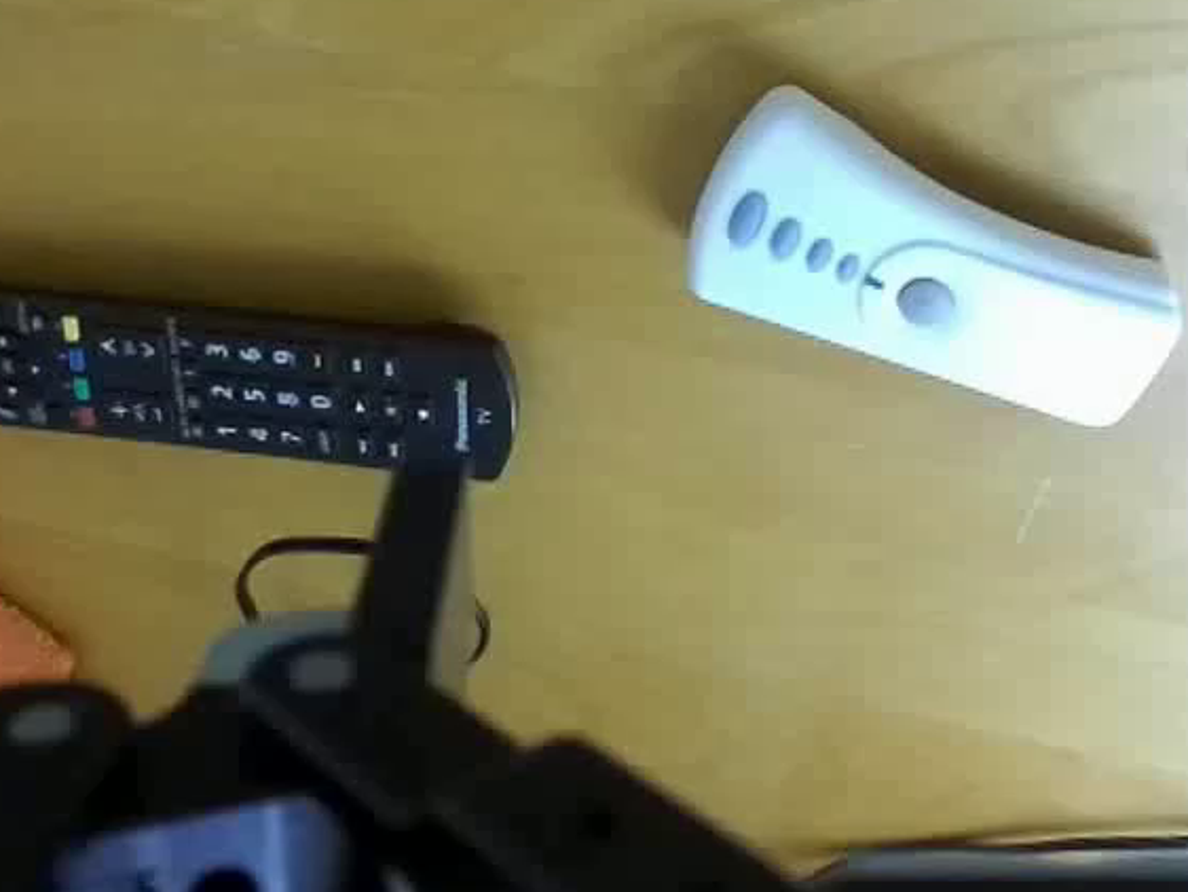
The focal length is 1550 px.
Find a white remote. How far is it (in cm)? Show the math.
Location: (1011, 294)
Edges: (710, 176), (1146, 387)
Apparent span = √((1146 - 710)² + (387 - 176)²) = 484 px
True span ≈ 13.0 cm
Depth = focal length · true span / apparent span = 1550 · 13.0 / 484 = 41.6 cm
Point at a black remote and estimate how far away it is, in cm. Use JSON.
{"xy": [189, 375], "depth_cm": 47.4}
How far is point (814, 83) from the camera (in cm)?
41.9
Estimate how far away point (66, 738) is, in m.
0.105
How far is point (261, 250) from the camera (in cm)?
47.7
